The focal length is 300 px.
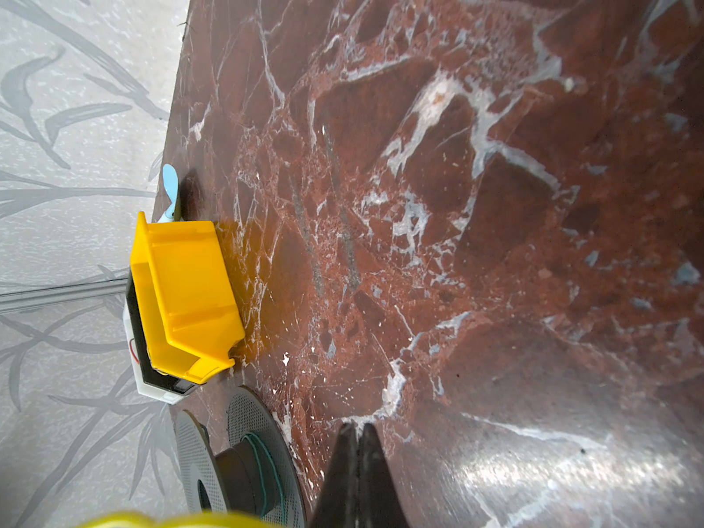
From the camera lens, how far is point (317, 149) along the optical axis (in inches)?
8.46

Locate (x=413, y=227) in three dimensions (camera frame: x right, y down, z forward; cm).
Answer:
(3.4, -1.8, 16.3)

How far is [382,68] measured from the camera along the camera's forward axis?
16.6 cm

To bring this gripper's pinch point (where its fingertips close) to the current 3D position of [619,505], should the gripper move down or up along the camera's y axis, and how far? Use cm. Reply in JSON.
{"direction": "down", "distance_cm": 3.4}

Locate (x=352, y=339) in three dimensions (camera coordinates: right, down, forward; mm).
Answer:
(0, 51, 212)

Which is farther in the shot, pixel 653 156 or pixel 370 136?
pixel 370 136

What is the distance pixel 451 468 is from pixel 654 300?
124 millimetres

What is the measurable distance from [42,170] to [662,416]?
768 mm

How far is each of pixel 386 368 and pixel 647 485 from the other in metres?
0.120

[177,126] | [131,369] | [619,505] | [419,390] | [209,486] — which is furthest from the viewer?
[131,369]

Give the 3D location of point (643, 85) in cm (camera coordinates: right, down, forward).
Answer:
(9.3, -5.3, 9.4)

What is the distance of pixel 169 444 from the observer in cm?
80.6

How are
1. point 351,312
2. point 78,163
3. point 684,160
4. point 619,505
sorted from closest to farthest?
point 684,160 < point 619,505 < point 351,312 < point 78,163

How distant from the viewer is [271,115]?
0.830 ft

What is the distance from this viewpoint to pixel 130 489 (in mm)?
729

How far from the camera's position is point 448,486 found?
166mm

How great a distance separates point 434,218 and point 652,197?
8.0 cm

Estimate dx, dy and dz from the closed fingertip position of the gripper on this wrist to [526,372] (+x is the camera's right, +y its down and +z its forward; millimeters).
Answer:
(77, -6, 35)

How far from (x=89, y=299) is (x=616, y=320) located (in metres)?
1.111

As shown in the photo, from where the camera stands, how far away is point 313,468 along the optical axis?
0.274 metres

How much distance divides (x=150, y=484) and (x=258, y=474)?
665 millimetres

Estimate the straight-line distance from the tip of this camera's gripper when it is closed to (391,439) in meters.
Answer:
0.119

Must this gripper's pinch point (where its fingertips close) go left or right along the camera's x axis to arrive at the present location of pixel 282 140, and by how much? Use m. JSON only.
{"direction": "left", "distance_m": 0.057}

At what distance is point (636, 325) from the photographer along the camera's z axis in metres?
0.102

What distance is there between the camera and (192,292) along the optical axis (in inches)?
12.82

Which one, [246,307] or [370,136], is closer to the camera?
[370,136]

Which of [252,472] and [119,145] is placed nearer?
[252,472]
